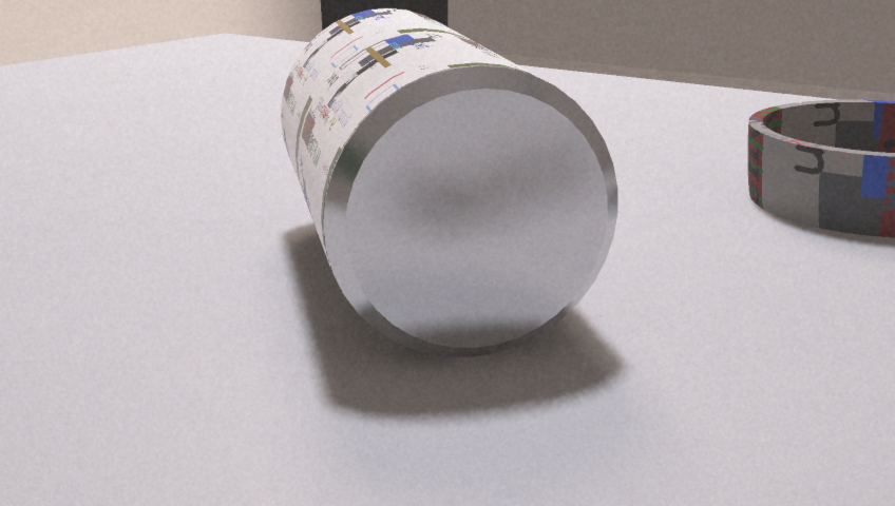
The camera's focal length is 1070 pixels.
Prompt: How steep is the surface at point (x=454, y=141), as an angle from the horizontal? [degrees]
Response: 90°.

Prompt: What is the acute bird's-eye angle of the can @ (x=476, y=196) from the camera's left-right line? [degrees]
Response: 77°.

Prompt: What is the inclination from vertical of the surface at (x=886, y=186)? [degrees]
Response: 3°.

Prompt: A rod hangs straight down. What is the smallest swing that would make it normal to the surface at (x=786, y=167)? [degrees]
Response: 87°.

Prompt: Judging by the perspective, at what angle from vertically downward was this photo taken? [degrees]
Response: 71°.

